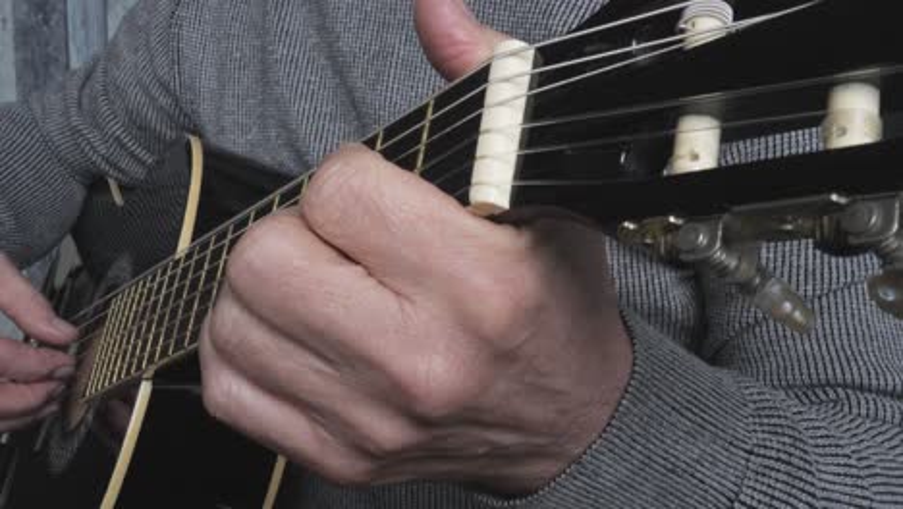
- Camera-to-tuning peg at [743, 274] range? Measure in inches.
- 16.4in.
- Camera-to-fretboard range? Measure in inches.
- 26.0in.
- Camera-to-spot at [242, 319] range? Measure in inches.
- 20.3in.
